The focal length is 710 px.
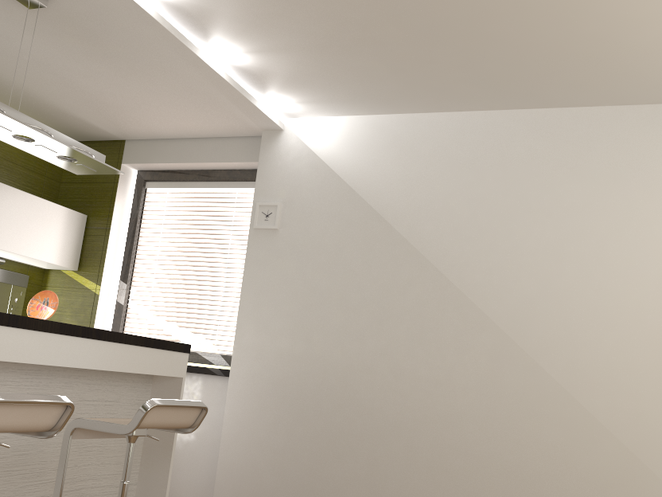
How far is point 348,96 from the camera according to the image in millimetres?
4407

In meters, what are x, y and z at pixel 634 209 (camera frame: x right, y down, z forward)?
(1.70, -0.22, 3.90)

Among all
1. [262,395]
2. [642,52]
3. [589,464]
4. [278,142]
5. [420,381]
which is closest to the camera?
[642,52]

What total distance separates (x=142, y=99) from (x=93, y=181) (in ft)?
3.95

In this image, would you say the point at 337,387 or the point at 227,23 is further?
the point at 337,387

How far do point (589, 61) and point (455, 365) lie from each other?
1.81 metres

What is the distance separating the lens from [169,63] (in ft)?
13.2

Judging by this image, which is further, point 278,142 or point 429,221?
point 278,142

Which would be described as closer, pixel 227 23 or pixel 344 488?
pixel 227 23

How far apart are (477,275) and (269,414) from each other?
157 cm

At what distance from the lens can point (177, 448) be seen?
4.77 metres

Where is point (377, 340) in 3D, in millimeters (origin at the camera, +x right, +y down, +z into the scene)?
(285, 562, 4294)

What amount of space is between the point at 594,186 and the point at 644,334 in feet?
2.87

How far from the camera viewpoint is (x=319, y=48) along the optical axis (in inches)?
151

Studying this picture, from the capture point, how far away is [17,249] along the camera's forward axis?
16.0 ft

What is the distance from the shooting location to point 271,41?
382 cm

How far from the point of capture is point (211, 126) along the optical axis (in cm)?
497

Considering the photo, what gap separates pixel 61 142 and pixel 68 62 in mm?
971

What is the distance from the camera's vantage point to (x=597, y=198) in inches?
157

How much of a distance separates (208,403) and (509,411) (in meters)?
2.02

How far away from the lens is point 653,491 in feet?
11.7

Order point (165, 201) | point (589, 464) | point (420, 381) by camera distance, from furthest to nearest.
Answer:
point (165, 201), point (420, 381), point (589, 464)

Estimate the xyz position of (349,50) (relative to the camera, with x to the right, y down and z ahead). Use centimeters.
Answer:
(10, -106, 381)
